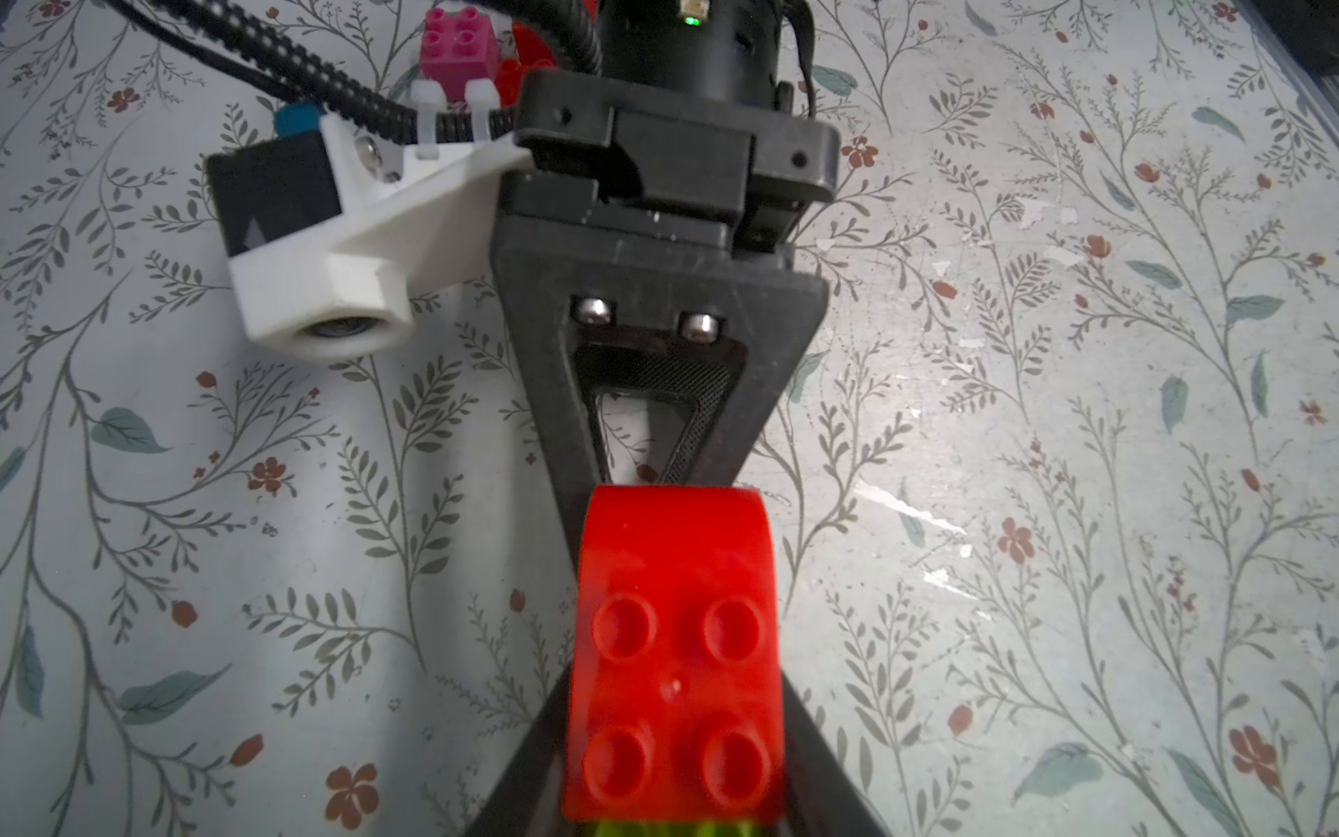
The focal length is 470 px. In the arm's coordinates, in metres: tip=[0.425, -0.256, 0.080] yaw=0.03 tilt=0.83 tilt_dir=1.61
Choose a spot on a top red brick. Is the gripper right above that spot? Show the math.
Top red brick: pixel (674, 653)
Spot straight below the gripper: (669, 681)
Error right in the picture ≈ 0.000 m
Error up in the picture ≈ 0.007 m
Picture right, in the arm's axes = (cos(yaw), sin(yaw)) = (cos(0.03), sin(0.03)) = (1.000, 0.030)
Picture up, in the arm's axes = (-sin(yaw), cos(yaw)) = (-0.030, 1.000)
Move = error right × picture right + error up × picture up = 0.000 × (1.000, 0.030) + 0.007 × (-0.030, 1.000) = (0.000, 0.007) m
Target = tip + move = (0.425, -0.256) + (0.000, 0.007) = (0.425, -0.249) m
Length of the move = √(0.000² + 0.007²) = 0.007 m
Lined up (within 0.02 m)? 0.007 < 0.02, so yes
